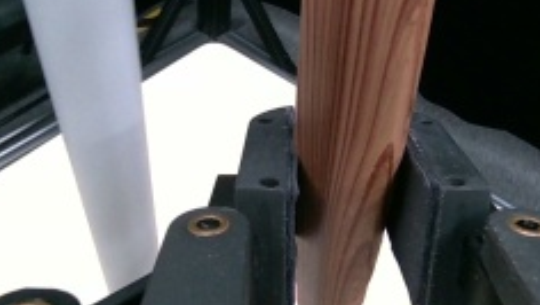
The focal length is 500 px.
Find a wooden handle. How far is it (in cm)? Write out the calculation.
Position in the image: (369, 83)
Endpoints: (297, 95), (411, 104)
Apparent span = sqrt((411 - 297)^2 + (104 - 95)^2) = 114 px
Physical span: about 2.0 cm
Depth = focal length * physical span / apparent span = 500 * 2.0 / 114 = 8.8 cm
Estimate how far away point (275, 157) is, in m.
0.093
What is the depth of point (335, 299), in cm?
11.2
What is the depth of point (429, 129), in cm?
10.2
